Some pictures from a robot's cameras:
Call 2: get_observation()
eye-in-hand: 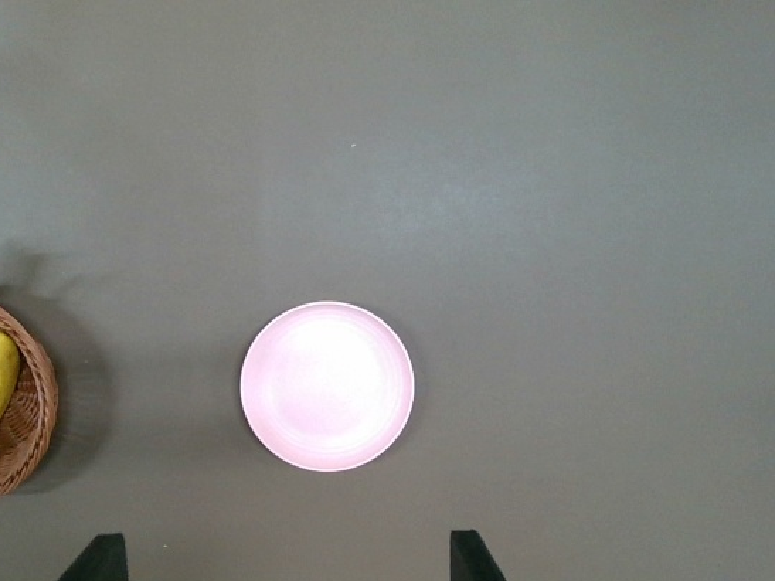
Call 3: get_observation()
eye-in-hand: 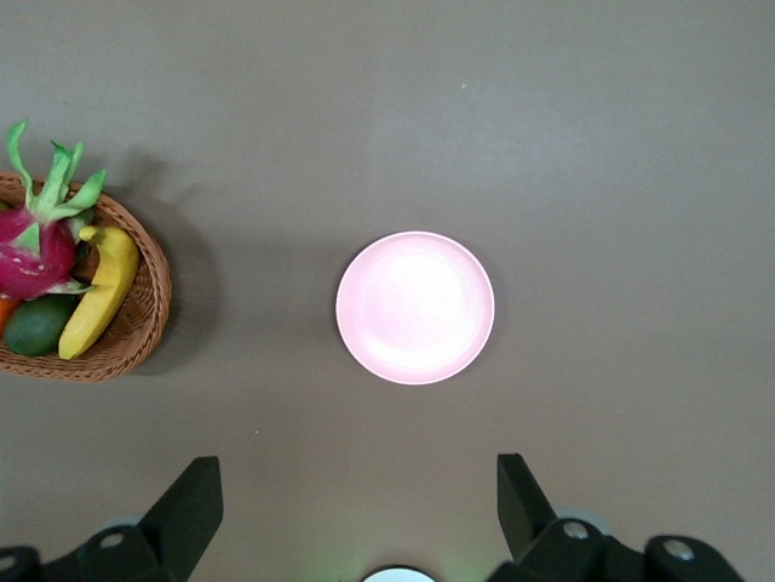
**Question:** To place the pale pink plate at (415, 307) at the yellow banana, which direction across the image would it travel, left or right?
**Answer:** left

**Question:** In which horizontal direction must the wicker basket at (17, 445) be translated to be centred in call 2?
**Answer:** right

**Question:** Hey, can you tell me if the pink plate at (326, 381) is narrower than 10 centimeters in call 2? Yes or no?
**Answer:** no

